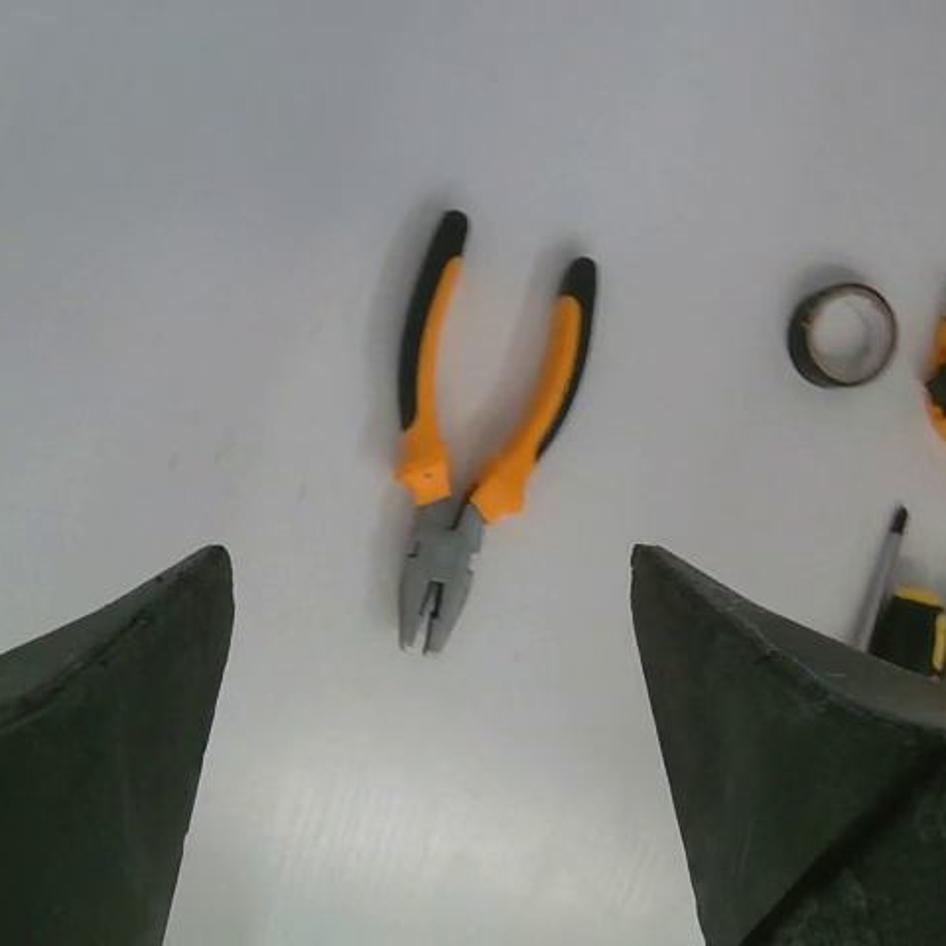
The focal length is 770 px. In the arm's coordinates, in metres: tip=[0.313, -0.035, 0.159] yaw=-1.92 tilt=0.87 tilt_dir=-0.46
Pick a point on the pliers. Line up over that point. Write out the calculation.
Pliers: at (450, 523)
Where the gripper would land: (384, 517)
Offset right in the image ≈ 0.024 m
Offset up in the image ≈ -0.002 m
Image right, in the arm's axes = (cos(yaw), sin(yaw)) = (cos(-1.92), sin(-1.92)) = (-0.342, -0.940)
Image up, in the arm's axes = (-sin(yaw), cos(yaw)) = (0.940, -0.342)
Move = offset right · image right + offset up · image up = 0.024 · (-0.342, -0.940) + (-0.002) · (0.940, -0.342) = (-0.010, -0.022) m
Target = tip + move = (0.313, -0.035) + (-0.010, -0.022) = (0.303, -0.057) m
Length of the move = √((-0.010)² + (-0.022)²) = 0.024 m
Lined up before moving (within 0.02 m)? 0.024 ≥ 0.02, so no
